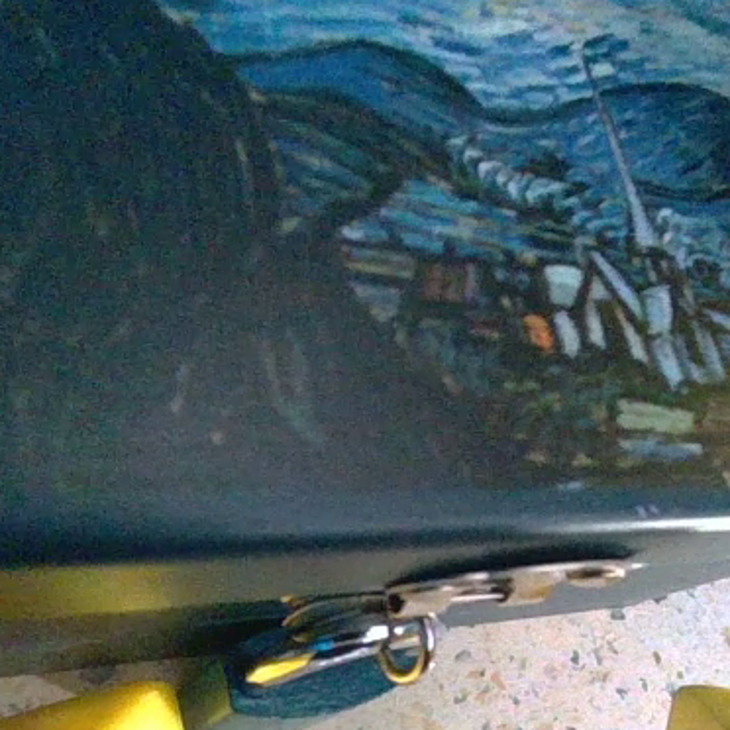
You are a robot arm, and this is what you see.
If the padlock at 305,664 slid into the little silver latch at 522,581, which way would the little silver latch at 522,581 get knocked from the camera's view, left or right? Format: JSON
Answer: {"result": "right"}
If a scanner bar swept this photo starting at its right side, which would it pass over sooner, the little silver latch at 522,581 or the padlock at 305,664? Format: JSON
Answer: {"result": "the little silver latch"}
